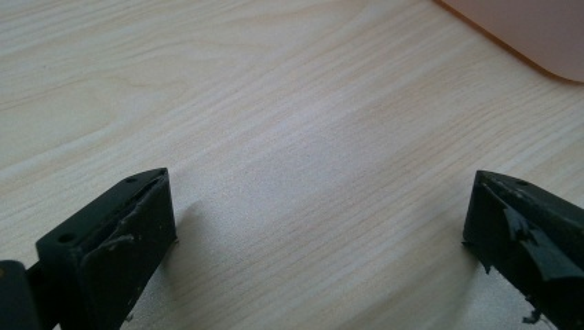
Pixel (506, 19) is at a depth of 0.12 m.
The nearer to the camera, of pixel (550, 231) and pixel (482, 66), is pixel (550, 231).
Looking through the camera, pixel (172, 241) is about 0.09 m away.
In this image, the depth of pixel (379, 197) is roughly 0.10 m.
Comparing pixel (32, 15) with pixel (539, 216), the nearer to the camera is pixel (539, 216).
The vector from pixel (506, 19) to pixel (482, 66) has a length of 0.02 m.
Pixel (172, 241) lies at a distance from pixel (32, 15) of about 0.14 m.
